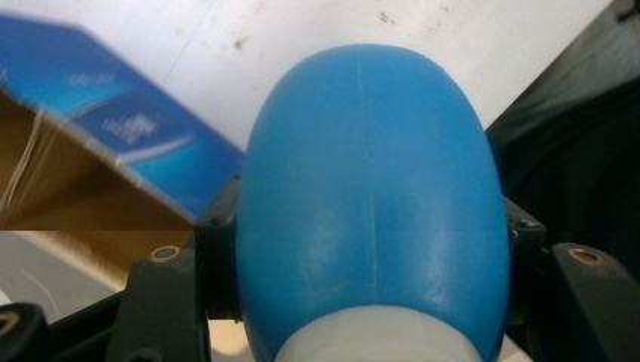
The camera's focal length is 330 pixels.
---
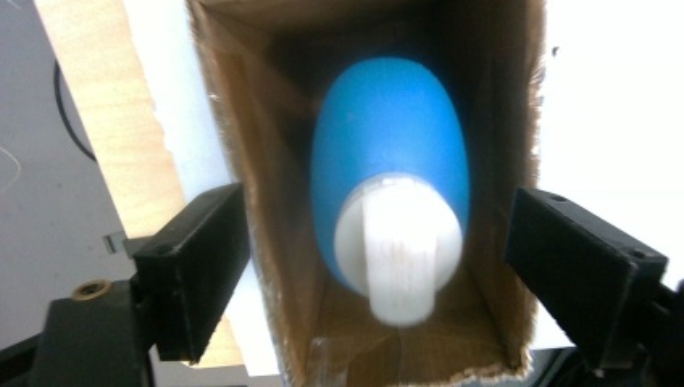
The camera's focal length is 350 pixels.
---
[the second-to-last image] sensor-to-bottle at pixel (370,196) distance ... 66 mm
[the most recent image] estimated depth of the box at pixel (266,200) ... 132 mm
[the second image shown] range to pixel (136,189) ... 321 mm
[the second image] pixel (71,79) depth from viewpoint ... 297 mm
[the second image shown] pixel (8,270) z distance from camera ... 1154 mm
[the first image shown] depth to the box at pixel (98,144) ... 194 mm
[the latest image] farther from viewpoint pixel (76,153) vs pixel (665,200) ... pixel (76,153)
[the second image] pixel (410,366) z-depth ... 149 mm
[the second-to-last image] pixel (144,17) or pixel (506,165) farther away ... pixel (506,165)
